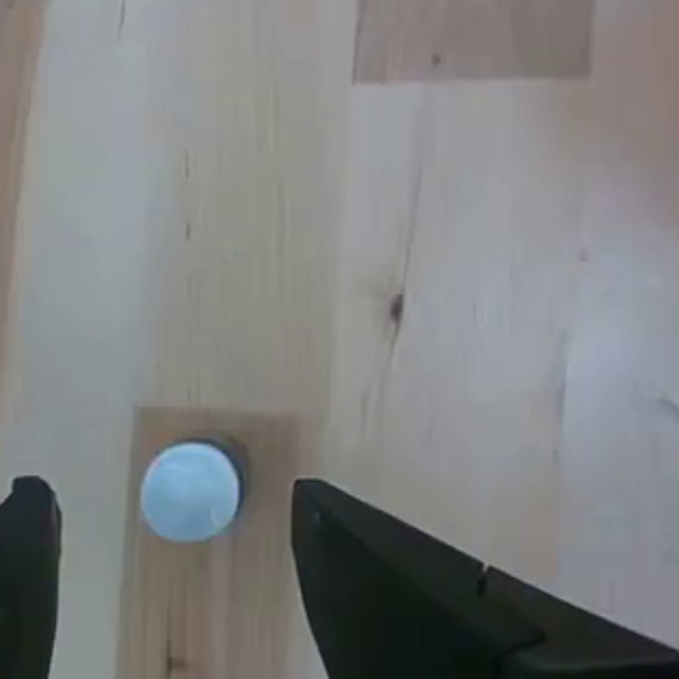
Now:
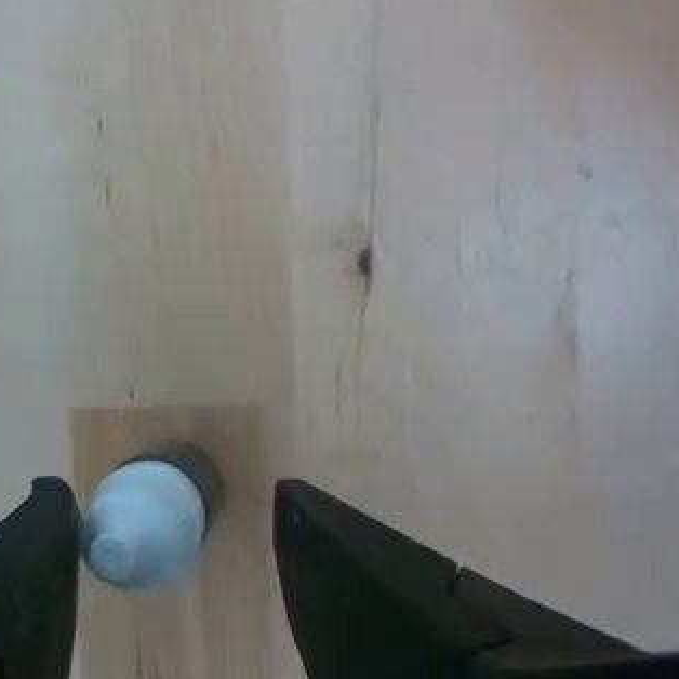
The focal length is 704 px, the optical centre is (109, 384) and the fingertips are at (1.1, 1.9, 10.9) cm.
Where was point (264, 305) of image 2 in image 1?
[309, 336]
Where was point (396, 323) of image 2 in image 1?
[418, 362]
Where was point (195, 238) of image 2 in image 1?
[257, 276]
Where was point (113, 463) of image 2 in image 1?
[166, 453]
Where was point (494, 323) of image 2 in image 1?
[498, 368]
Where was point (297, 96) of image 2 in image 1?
[354, 170]
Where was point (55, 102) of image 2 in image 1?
[151, 152]
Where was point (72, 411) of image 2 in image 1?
[136, 407]
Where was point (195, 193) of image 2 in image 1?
[261, 239]
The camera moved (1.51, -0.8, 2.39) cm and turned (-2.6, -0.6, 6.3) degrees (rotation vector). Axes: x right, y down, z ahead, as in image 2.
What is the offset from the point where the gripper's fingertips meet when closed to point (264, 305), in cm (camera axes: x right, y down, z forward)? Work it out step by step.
Same point in image 1: (309, 336)
Lens distortion: small
Without the rotation = (309, 336) rotated by (2.6, 0.6, -6.3) degrees = (310, 281)
Shift in x = 310 − 264 = 46 px
Pixels from centre = 310 − 109 = 201 px
Depth = (focal length × move right − pixels from centre × move ahead) / shift = (704 × 1.51 − 201 × 2.39) / 46 = (1063.04 − 480.39) / 46 = 582.65 / 46 = 12.7 cm
Right of the camera = (x − centre x) × depth / focal length = (264 − 109) × 12.7 / 704 = 2.8 cm
Down from the camera = (y − centre y) × depth / focal length = (305 − 384) × 12.7 / 704 = -1.4 cm
Offset = (right, down, depth) − fingertips = (2.8, -1.4, 12.7) − (1.1, 1.9, 10.9) = (1.7, -3.3, 1.8) cm
Between the fingers? no
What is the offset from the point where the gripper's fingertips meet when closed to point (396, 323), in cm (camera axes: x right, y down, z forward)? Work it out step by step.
Same point in image 1: (418, 362)
Lens distortion: small
Without the rotation = (418, 362) rotated by (2.6, 0.6, -6.3) degrees = (422, 295)
Shift in y = 295 − 323 = -28 px
Pixels from centre = 295 − 384 = -89 px
Depth = (focal length × move down − pixels from centre × move ahead) / shift = (704 × (-0.8) − (-89) × 2.39) / (-28) = (-563.2 − (-212.71)) / (-28) = -350.49 / (-28) = 12.5 cm
Right of the camera = (x − centre x) × depth / focal length = (396 − 109) × 12.5 / 704 = 5.1 cm
Down from the camera = (y − centre y) × depth / focal length = (323 − 384) × 12.5 / 704 = -1.1 cm
Offset = (right, down, depth) − fingertips = (5.1, -1.1, 12.5) − (1.1, 1.9, 10.9) = (4.0, -3.0, 1.6) cm
Between the fingers? no
